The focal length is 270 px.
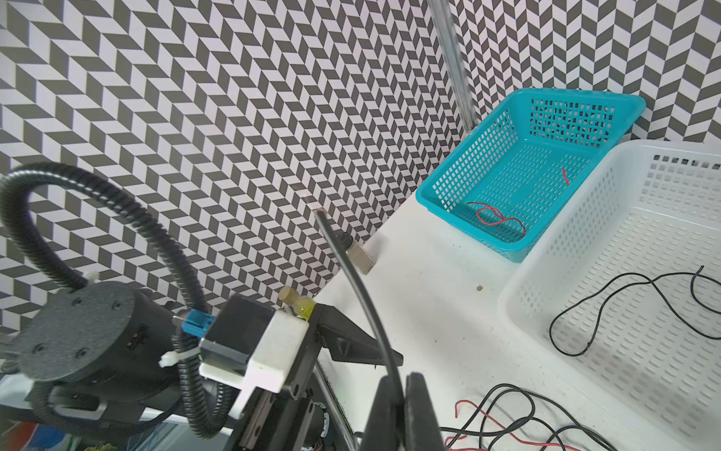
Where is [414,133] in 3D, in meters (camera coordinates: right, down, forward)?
(0.153, -0.236, 0.743)

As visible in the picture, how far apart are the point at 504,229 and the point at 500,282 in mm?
113

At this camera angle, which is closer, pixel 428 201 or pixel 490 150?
pixel 428 201

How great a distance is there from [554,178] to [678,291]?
0.28 metres

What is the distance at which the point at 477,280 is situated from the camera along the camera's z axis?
0.51m

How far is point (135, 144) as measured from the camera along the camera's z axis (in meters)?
0.49

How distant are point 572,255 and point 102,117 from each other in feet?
2.40

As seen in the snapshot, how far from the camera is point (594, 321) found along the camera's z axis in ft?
1.19

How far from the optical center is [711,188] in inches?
12.59

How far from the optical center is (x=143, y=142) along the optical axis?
1.613 ft

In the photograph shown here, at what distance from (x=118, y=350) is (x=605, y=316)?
0.53m

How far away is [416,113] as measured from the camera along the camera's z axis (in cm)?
72.5

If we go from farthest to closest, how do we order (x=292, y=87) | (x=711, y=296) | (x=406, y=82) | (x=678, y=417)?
(x=406, y=82) > (x=292, y=87) > (x=711, y=296) > (x=678, y=417)

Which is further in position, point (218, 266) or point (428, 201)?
point (218, 266)

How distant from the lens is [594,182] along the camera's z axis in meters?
0.37

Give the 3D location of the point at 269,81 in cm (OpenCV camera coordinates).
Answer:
(-16.7, -25.4, 54.2)

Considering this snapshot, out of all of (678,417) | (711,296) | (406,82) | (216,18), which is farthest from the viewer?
(406,82)

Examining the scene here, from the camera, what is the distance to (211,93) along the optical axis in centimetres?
50.8

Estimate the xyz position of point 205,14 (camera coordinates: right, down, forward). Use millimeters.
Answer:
(-240, -310, 468)

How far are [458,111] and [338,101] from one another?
37.9 centimetres

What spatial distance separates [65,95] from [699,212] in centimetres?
91.6

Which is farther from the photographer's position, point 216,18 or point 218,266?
point 218,266

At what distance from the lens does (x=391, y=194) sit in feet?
2.56
